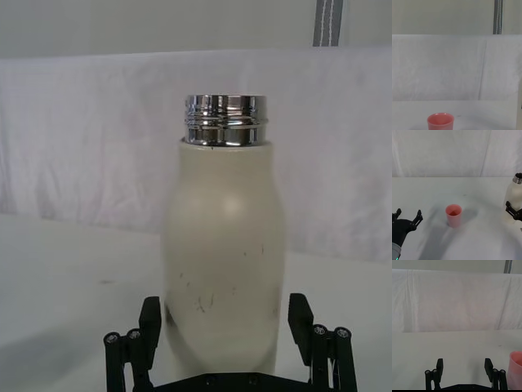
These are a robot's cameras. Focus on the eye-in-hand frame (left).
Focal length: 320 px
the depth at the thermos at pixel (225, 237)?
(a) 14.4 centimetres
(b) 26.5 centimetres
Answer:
a
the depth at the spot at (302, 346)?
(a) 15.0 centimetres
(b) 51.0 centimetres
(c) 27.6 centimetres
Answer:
a
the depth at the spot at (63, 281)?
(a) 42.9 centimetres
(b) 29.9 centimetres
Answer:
a
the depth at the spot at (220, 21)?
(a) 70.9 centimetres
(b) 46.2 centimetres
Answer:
a
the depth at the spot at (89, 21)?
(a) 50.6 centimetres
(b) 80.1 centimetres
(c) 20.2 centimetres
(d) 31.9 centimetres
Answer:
b
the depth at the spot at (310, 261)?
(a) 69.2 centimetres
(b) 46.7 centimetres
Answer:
b
